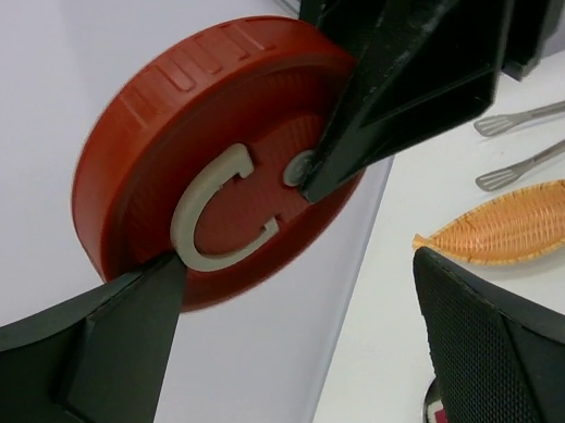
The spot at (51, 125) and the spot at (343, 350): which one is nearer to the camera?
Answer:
spot at (51, 125)
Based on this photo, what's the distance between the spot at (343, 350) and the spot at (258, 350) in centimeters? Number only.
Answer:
14.7
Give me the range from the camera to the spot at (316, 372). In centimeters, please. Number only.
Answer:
73.9
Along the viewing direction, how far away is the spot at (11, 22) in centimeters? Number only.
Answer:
56.4
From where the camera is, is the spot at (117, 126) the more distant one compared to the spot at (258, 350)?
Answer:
nope
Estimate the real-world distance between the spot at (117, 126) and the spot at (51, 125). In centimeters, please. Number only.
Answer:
54.4
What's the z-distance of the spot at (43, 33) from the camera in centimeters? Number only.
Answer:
58.2
